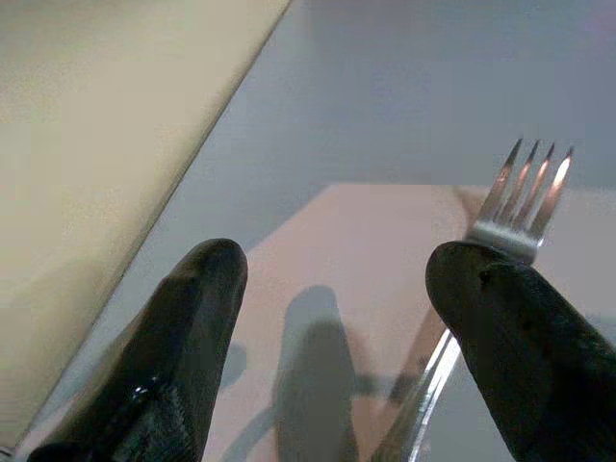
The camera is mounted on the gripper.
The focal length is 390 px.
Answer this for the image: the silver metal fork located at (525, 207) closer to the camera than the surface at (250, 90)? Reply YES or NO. YES
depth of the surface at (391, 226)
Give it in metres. 0.163 m
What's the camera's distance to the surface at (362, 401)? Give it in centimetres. 11.4 cm
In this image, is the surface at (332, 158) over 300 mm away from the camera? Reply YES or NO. NO
